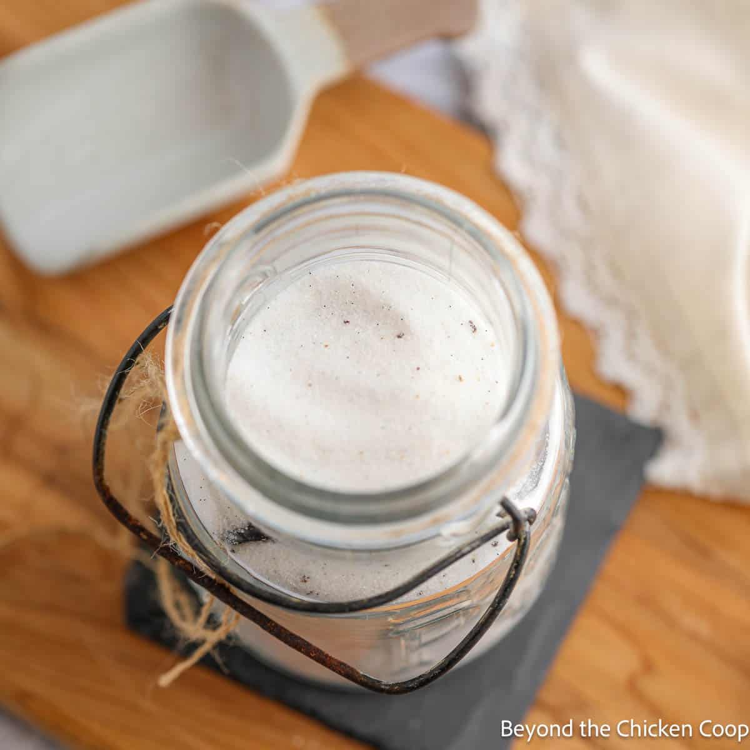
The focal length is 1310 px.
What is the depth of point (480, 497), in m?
0.250
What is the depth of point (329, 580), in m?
0.278
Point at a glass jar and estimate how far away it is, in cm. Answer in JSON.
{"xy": [390, 517], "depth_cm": 24.5}
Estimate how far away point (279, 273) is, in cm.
28.1
